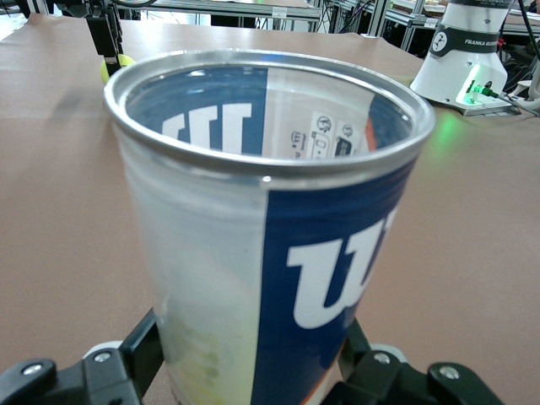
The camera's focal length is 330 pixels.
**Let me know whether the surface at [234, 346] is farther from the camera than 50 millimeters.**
yep

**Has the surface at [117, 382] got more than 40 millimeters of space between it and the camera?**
yep

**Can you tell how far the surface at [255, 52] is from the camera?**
130 millimeters

